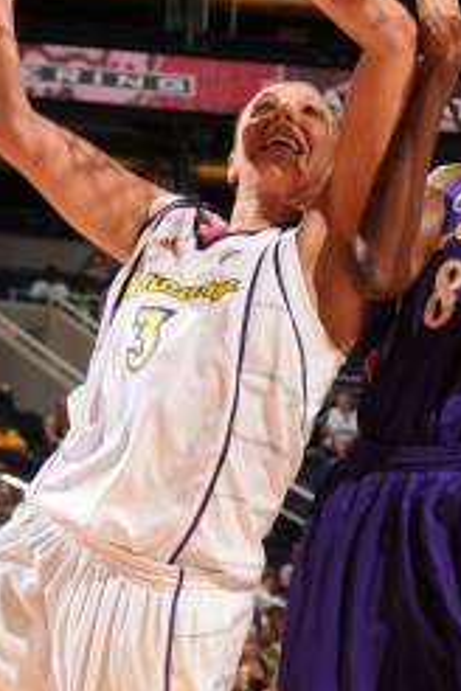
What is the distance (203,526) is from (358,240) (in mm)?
566

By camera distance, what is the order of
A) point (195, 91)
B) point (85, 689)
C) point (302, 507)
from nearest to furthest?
point (85, 689) < point (302, 507) < point (195, 91)

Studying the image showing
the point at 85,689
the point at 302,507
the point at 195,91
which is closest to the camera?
the point at 85,689

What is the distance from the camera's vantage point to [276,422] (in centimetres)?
452

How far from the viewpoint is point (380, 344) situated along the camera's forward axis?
4774mm

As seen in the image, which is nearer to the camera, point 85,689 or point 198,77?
point 85,689

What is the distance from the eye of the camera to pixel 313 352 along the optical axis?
4.54m

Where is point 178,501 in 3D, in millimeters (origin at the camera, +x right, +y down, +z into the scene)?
(-88, 265, 4448)

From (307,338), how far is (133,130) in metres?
32.2

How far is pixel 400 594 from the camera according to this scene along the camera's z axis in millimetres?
4549

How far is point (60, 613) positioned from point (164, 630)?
0.60 feet

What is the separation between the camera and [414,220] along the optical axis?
4.57 metres

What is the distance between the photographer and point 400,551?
457 cm

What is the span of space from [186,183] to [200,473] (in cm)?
3157

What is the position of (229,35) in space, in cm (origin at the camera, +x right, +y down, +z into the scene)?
(-2, -427, 3644)

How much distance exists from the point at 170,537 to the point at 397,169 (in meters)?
0.74

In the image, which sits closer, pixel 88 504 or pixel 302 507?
pixel 88 504

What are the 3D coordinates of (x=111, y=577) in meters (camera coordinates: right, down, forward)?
(-0.20, 0.39, 4.44)

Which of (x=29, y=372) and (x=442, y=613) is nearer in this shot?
(x=442, y=613)

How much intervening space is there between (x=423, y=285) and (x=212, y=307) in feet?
1.39

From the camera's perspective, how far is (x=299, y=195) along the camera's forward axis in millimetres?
4719

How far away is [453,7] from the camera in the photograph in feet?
15.6

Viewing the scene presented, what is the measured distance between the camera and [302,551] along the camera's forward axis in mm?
4645
